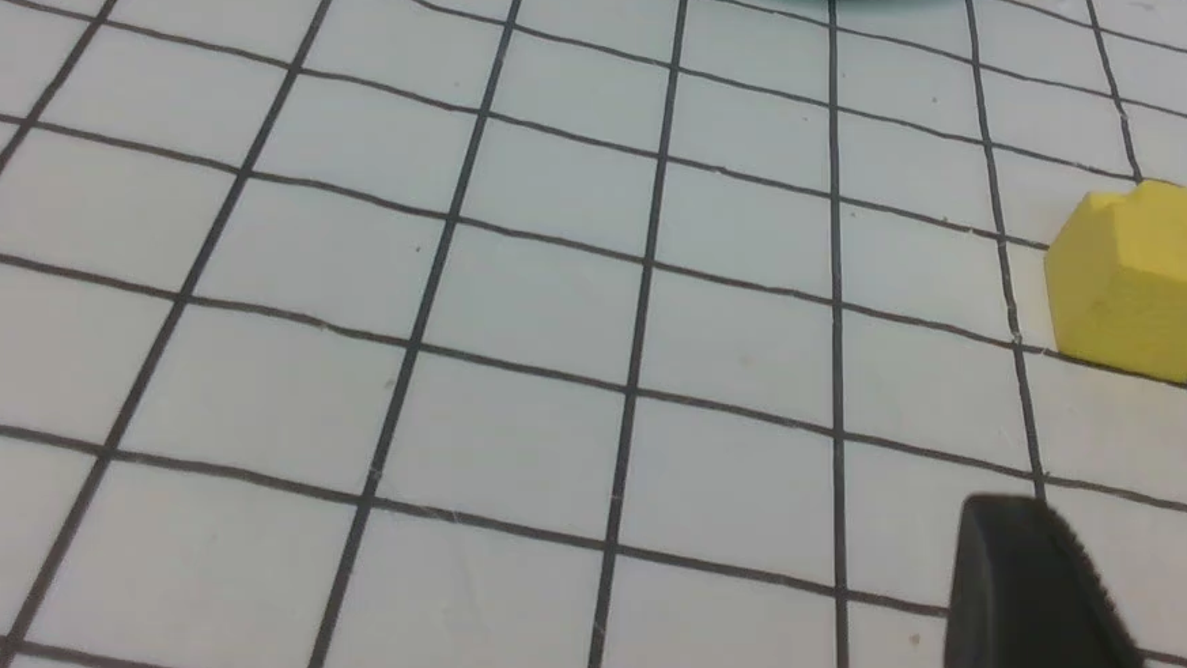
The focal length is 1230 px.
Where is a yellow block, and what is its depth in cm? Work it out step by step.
Location: (1145, 278)
Opposite edges: (1127, 372), (1173, 184)
Size in the image = √((1173 − 1127)² + (372 − 184)²) = 194 px
Actual size ≈ 4.7 cm
Depth = focal length × actual size ÷ size in the image = 1230 × 4.7 ÷ 194 = 29.8 cm
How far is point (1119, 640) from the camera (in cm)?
9.2
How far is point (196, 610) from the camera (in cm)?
20.6
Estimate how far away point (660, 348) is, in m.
0.271
